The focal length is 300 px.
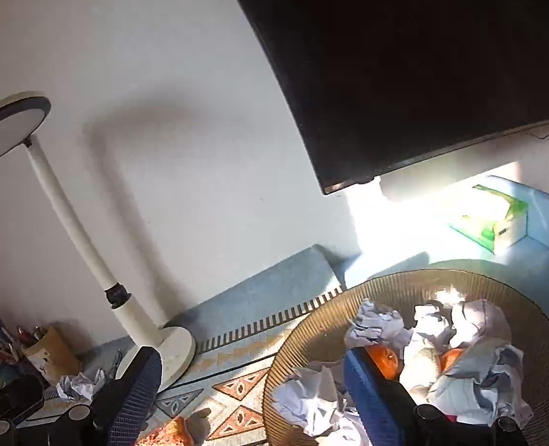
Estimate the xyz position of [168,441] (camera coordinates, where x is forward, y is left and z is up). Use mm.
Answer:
(255, 117, -242)

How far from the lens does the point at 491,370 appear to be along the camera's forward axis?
0.436 feet

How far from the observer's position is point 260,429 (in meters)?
0.265

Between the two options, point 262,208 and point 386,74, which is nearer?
point 386,74

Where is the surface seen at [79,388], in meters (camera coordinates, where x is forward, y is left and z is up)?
(0.383, 0.341, -0.278)

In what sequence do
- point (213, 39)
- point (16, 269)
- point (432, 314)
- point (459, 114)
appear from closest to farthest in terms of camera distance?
point (432, 314) → point (459, 114) → point (213, 39) → point (16, 269)

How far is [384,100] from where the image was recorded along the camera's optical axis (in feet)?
1.148

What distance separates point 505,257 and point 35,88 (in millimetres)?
821

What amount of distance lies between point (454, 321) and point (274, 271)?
1.069 feet

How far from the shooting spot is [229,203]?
475 mm

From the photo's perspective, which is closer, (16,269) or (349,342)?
(349,342)

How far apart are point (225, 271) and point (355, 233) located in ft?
0.776

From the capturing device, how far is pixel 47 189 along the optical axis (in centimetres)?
34.9

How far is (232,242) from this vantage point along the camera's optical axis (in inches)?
19.52

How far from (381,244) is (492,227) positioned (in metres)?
0.212

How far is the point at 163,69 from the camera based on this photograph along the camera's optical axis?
0.399 m

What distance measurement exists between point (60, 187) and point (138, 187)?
5.12 inches

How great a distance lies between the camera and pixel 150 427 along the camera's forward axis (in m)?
0.305

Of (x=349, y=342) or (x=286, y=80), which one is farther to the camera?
(x=286, y=80)

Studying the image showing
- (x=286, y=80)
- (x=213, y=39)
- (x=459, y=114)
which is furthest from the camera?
(x=213, y=39)

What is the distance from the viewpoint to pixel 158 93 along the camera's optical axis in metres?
0.409

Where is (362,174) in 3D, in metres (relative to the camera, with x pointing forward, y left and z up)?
(0.377, -0.113, 0.065)

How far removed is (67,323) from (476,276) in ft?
2.342
